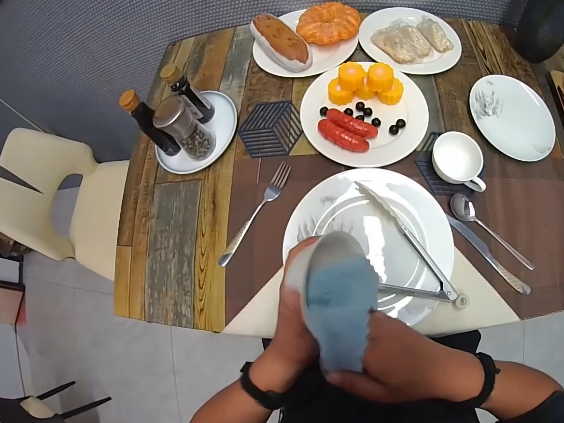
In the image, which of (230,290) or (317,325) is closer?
(317,325)

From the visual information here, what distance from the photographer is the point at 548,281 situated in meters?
0.35

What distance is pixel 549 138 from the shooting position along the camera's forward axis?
0.39m

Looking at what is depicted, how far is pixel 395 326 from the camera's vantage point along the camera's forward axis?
0.896 ft

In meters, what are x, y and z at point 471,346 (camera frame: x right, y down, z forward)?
(0.409, 0.307, 0.517)

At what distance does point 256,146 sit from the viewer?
1.761 ft

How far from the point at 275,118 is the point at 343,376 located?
449 mm

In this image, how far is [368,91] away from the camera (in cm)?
48.0

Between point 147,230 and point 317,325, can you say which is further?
point 147,230

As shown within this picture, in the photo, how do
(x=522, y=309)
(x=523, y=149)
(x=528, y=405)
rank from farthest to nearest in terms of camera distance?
(x=523, y=149)
(x=522, y=309)
(x=528, y=405)

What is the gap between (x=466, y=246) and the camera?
398mm

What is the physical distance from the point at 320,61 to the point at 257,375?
1.829 ft

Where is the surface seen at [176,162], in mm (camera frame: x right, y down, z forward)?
(-211, -95, 560)

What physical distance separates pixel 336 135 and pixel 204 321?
38.1 cm

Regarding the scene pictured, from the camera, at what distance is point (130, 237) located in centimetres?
55.7

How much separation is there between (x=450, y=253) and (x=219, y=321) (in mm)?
382

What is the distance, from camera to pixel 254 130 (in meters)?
0.55

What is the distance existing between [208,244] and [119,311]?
250 millimetres

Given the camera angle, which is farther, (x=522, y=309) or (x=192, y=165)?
(x=192, y=165)

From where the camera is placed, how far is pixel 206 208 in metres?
0.53

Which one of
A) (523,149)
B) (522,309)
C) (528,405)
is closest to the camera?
(528,405)

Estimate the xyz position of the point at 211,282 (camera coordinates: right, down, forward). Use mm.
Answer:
(-123, 118, 489)

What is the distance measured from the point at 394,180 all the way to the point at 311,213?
0.14 m
